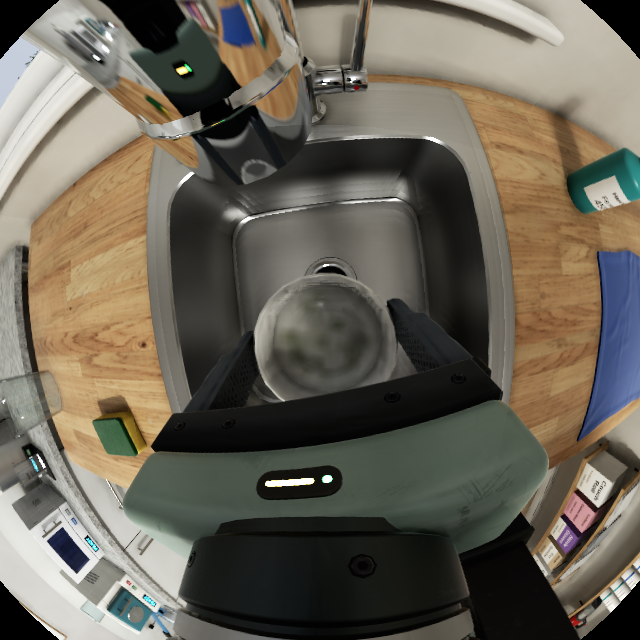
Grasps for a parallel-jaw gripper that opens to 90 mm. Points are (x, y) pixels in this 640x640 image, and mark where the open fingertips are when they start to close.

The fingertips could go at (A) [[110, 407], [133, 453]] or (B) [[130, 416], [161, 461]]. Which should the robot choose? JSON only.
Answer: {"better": "A", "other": "finger_hits_object"}

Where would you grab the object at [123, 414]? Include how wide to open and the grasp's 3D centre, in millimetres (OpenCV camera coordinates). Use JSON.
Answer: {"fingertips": [[116, 407], [143, 453]], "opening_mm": 82, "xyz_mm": [-296, 173, 280]}

